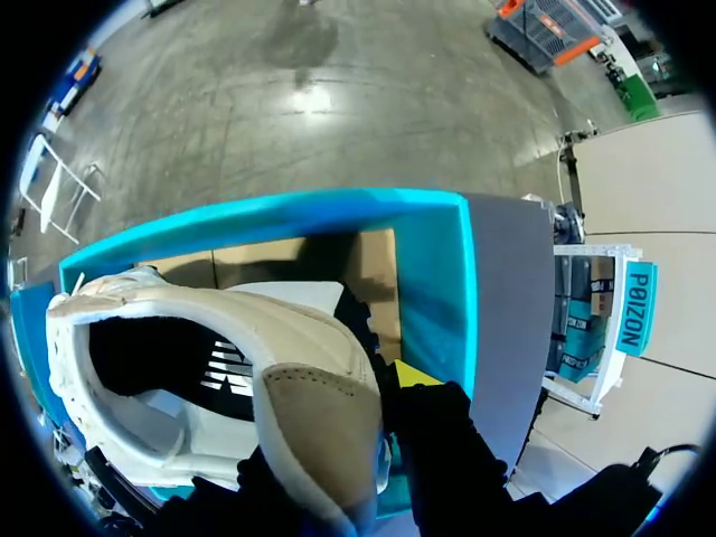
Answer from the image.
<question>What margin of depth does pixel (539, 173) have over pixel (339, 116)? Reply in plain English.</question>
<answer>13 inches.</answer>
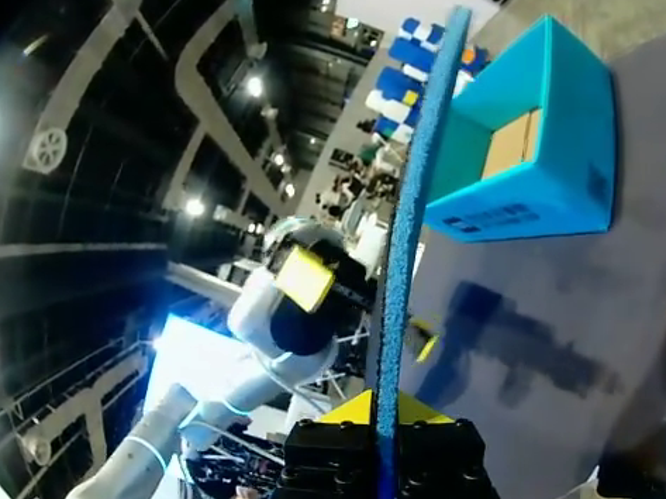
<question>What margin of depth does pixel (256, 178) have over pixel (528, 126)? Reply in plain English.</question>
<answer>279 inches.</answer>
